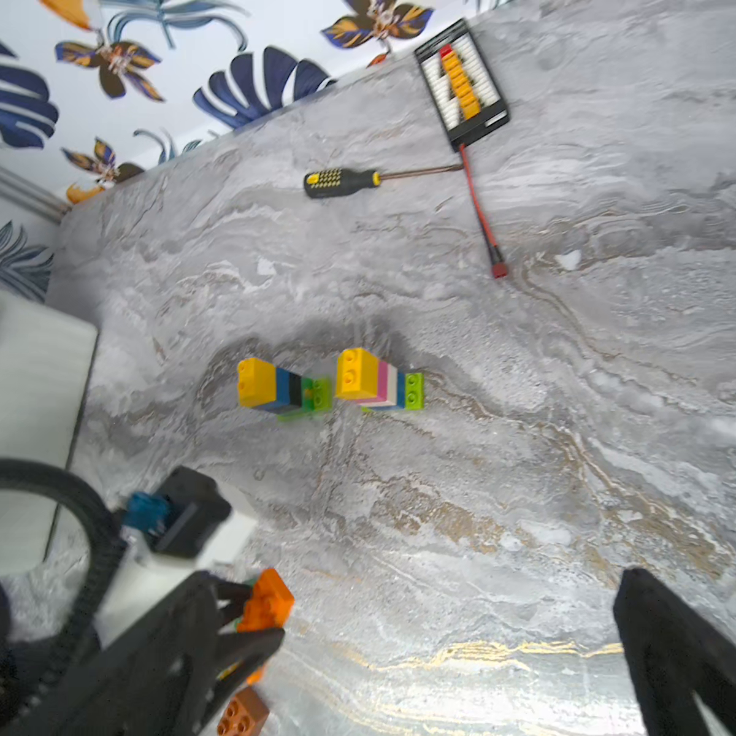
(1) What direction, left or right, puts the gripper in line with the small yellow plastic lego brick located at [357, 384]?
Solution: left
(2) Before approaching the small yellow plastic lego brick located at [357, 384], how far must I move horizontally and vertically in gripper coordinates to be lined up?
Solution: Left 53 millimetres / down 68 millimetres.
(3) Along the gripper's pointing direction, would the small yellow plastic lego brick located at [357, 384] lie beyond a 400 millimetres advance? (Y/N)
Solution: N.
